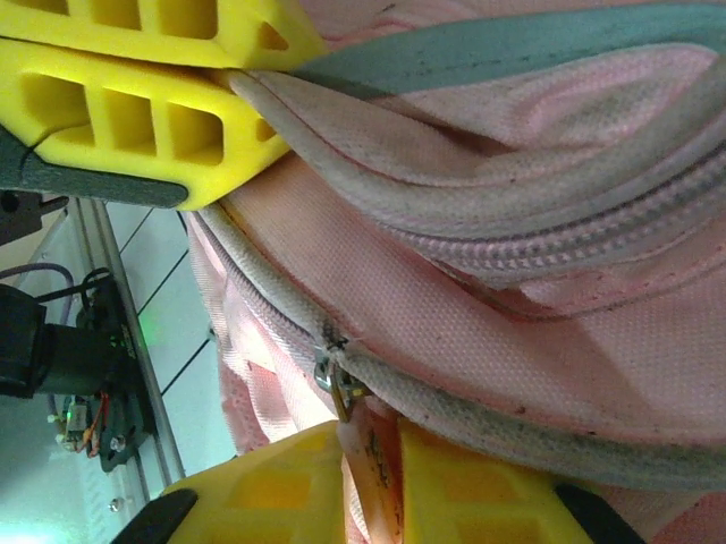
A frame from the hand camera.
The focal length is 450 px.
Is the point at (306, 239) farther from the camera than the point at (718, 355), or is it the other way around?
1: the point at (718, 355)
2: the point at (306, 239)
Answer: 2: the point at (306, 239)
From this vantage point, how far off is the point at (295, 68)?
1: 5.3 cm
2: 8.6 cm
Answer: 2: 8.6 cm
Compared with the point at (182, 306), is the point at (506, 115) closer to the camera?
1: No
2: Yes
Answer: 2: Yes
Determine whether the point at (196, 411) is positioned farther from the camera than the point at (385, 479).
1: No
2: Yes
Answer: 2: Yes
